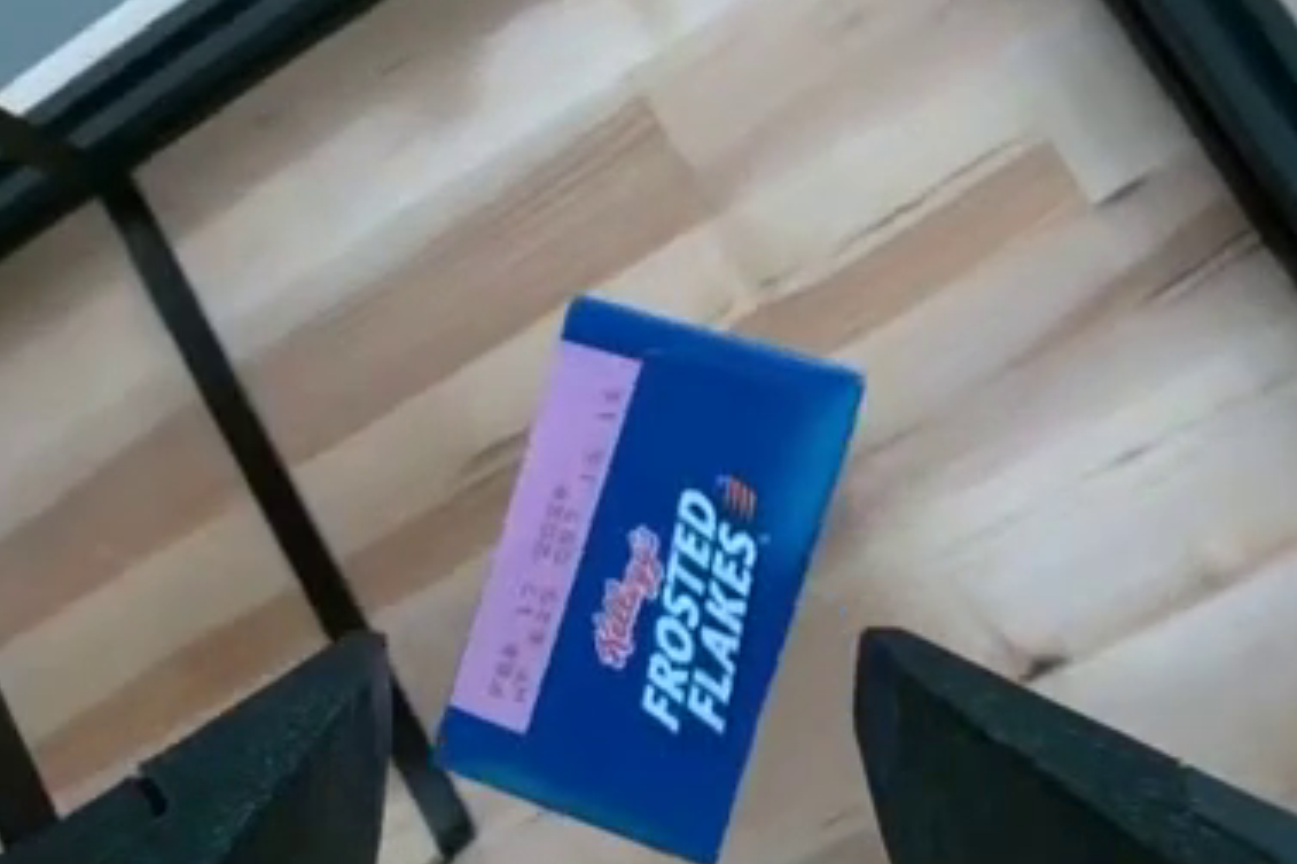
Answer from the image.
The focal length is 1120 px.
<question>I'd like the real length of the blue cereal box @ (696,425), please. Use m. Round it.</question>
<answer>It's about 0.07m long.</answer>
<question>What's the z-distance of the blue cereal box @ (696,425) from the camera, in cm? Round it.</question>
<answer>Roughly 16cm from the viewpoint.</answer>
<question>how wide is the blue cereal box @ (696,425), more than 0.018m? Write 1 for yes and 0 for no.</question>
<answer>1</answer>
